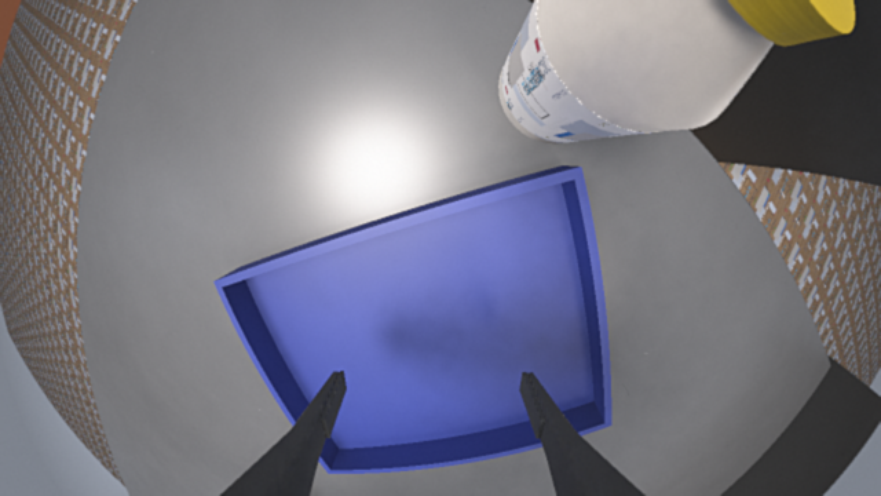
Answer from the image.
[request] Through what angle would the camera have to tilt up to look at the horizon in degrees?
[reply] 75
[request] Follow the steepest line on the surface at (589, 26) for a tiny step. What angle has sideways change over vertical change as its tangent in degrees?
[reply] 27
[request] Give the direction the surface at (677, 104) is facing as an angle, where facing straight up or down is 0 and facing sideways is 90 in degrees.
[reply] 63
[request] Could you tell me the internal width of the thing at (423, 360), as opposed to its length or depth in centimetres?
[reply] 16
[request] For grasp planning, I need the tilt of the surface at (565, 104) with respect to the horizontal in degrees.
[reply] 90
